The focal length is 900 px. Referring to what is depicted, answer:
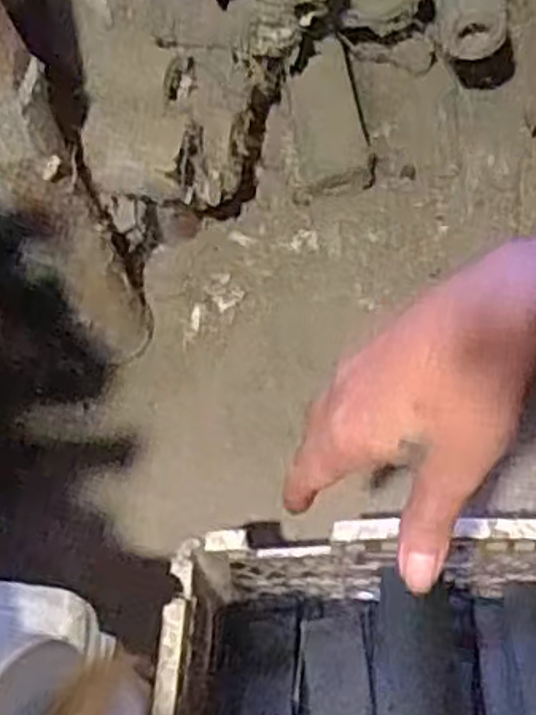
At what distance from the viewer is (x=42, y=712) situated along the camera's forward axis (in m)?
0.315

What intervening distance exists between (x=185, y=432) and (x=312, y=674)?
10.24 inches

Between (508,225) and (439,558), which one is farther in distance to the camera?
(508,225)

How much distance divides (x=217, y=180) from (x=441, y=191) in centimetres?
25.3

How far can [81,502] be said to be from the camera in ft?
2.606

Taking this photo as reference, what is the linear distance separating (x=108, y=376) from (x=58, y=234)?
170mm

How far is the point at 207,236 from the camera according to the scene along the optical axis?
0.892m

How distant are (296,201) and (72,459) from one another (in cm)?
32.5

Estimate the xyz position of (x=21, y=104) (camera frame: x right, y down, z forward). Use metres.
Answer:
(-0.165, -0.170, 0.603)

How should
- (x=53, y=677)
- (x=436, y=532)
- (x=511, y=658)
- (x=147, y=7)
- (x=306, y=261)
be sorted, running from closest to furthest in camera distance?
(x=53, y=677) → (x=436, y=532) → (x=511, y=658) → (x=147, y=7) → (x=306, y=261)

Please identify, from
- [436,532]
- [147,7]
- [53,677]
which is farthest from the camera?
[147,7]

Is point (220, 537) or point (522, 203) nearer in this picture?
point (220, 537)

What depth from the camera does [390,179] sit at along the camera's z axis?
0.909 m

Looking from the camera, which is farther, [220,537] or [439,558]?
[220,537]

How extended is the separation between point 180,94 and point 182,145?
0.081m

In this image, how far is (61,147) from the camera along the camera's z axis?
66.3 cm

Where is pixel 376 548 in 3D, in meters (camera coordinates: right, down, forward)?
(0.073, 0.126, 0.614)

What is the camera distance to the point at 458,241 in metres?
0.869

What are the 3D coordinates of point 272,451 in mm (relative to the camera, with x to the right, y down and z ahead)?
(5, 81, 805)

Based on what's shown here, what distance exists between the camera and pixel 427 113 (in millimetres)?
940

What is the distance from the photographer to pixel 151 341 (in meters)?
0.855

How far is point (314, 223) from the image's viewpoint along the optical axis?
0.891 metres

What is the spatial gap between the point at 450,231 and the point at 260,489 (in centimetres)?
31.3
